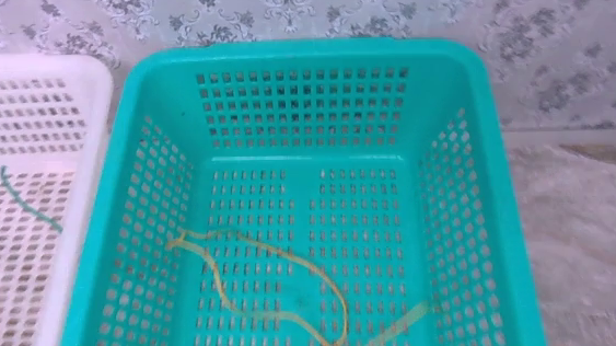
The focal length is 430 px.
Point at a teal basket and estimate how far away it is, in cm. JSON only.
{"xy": [305, 54], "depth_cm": 31.8}
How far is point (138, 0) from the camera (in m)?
0.299
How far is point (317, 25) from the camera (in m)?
0.314
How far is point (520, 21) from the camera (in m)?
0.306
